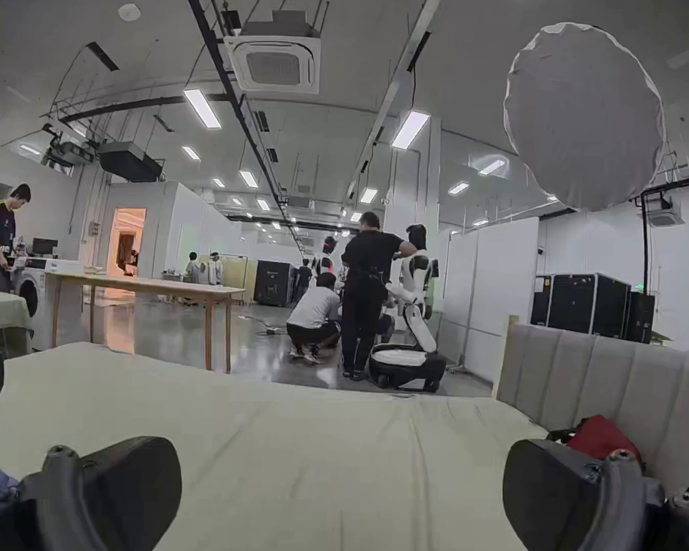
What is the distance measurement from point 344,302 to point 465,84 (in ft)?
15.886

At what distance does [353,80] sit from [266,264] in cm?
501.3

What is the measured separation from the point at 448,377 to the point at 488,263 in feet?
4.526

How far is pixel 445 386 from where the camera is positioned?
265.3 centimetres

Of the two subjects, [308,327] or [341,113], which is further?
[341,113]

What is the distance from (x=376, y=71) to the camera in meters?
4.517

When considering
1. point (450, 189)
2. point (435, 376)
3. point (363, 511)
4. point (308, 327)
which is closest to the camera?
point (363, 511)

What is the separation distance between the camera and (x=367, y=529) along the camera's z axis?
13.60 inches

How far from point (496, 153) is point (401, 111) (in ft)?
9.490

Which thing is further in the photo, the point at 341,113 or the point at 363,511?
the point at 341,113

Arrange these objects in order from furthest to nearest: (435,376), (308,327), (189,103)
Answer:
(189,103) > (308,327) > (435,376)

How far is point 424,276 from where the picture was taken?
2479 millimetres

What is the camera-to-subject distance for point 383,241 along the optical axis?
8.767 ft

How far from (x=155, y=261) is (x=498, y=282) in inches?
278.48

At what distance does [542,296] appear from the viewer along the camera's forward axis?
392.1 cm

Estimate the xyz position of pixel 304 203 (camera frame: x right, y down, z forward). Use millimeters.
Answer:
(-1190, -2153, 8378)

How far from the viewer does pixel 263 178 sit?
7.860 meters

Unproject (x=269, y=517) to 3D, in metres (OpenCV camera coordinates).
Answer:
(-0.125, 0.392, 0.350)

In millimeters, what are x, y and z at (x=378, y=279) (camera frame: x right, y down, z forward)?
(297, 33, 2488)

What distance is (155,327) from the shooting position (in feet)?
12.164

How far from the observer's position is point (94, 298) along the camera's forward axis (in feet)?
7.273

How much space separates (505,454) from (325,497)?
0.505 meters

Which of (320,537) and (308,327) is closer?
(320,537)
